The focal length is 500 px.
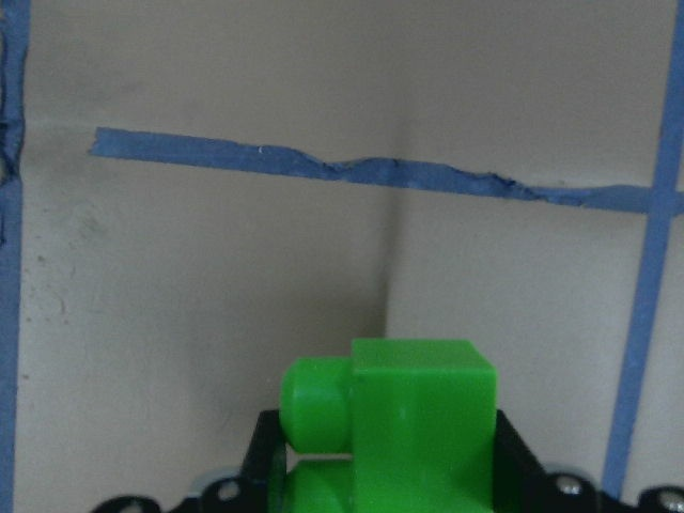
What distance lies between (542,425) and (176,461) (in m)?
0.143

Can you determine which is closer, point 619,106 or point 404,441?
point 404,441

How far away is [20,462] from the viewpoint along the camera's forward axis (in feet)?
0.613

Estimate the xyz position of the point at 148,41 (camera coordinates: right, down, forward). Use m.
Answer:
(-0.068, -0.075, 0.172)

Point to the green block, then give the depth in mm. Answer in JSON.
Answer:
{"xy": [422, 418], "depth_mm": 131}

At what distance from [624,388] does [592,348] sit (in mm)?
22

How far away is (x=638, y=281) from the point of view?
7.59 inches

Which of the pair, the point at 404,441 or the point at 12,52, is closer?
the point at 404,441

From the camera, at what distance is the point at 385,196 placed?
0.183 meters

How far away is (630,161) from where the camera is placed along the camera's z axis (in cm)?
18.7

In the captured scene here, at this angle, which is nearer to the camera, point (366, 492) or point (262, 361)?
point (366, 492)

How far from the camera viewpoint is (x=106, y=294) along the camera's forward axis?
0.595 feet

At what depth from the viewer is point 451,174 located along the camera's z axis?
0.603 ft

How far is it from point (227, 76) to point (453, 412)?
133mm

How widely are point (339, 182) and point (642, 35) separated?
0.408 feet

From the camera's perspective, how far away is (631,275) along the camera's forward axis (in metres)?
0.192

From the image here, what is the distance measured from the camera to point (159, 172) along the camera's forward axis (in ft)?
0.583

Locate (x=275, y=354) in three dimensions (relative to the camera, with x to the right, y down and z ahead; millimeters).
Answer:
(-26, 37, 187)
